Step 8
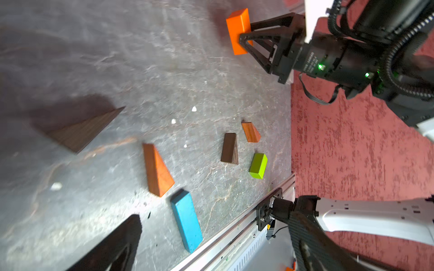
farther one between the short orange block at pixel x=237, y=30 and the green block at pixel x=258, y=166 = green block
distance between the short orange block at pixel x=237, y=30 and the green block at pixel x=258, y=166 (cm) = 30.1
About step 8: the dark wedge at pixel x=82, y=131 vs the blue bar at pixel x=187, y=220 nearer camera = dark wedge
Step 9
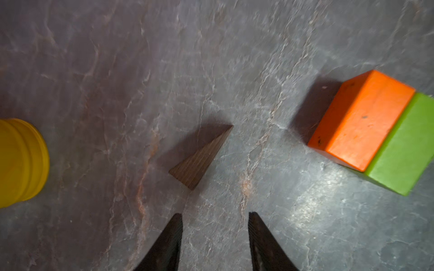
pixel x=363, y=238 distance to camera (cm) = 13.4
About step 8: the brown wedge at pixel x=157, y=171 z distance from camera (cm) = 18.7
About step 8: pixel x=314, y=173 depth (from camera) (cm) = 70.6
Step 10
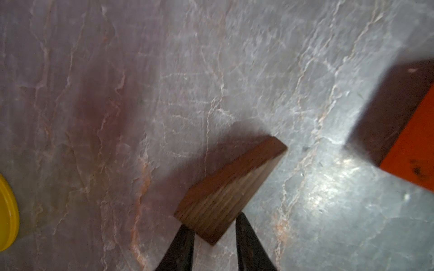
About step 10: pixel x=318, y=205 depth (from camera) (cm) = 9.5
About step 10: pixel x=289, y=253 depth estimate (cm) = 10.2
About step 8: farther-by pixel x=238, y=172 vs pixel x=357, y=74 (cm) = 16.0
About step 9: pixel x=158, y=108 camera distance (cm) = 15.5
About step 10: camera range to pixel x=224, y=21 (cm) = 8.9
